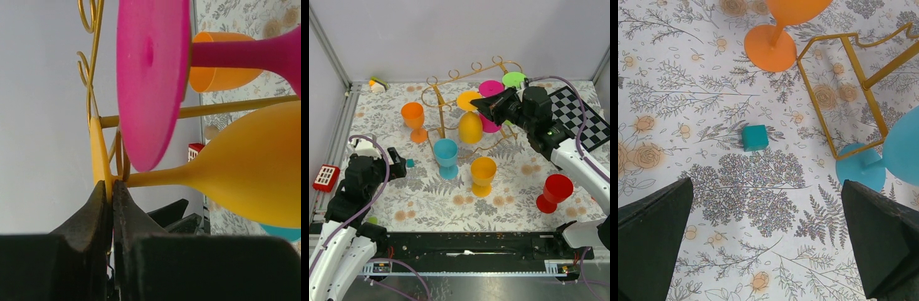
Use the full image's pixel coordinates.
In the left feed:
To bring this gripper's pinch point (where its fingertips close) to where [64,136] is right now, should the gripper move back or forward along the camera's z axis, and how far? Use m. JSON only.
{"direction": "forward", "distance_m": 0.572}

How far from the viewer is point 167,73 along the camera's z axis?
0.237 feet

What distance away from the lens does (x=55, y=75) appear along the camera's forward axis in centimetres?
70.1

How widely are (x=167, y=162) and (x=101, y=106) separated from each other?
10.02 inches

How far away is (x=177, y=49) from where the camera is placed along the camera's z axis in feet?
0.215

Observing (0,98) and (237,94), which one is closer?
(237,94)

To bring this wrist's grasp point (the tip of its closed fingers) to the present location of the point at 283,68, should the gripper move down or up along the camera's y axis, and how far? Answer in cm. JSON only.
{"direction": "up", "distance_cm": 4.9}

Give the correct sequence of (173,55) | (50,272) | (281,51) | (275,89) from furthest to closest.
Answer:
(275,89) → (281,51) → (173,55) → (50,272)

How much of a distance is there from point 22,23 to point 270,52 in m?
0.739

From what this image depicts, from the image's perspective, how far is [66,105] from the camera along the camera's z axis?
71.5 centimetres

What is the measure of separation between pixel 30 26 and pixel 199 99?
48.8 cm

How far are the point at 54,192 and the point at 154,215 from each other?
35.5 cm

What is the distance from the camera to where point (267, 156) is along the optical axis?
14.8cm

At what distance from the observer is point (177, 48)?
0.066 m

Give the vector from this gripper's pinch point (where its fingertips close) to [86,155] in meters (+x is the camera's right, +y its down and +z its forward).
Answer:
(-0.159, -0.007, 0.593)

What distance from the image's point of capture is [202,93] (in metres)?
0.724

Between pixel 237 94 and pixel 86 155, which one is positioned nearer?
pixel 237 94

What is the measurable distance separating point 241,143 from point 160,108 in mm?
89

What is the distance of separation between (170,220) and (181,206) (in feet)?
0.102

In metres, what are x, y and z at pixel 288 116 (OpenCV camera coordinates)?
(0.073, -0.018, 0.155)

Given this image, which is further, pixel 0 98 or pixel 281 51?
pixel 0 98

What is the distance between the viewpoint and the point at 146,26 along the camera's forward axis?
0.085 meters

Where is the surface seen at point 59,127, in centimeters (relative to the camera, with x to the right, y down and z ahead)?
(-24.9, -6.2, 71.3)

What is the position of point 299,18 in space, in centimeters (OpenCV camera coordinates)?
(22.0, -19.8, 43.9)

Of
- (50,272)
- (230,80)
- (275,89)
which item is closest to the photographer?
(50,272)

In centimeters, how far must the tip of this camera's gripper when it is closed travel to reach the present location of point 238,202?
7.0

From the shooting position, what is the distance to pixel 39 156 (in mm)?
702
